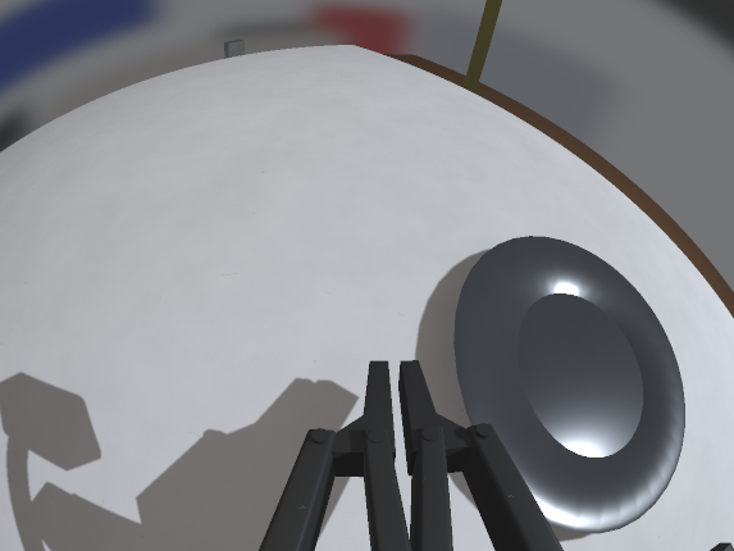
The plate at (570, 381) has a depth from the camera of 5.5 inches.
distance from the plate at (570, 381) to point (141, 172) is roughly 13.7 inches
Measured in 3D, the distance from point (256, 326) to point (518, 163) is 11.8 inches.
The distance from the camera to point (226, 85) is 14.0 inches.
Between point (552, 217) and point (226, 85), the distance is 17.3 inches.
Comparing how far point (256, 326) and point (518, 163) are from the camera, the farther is point (518, 163).
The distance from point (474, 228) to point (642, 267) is 7.7 inches.
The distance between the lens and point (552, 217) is 9.4 inches.
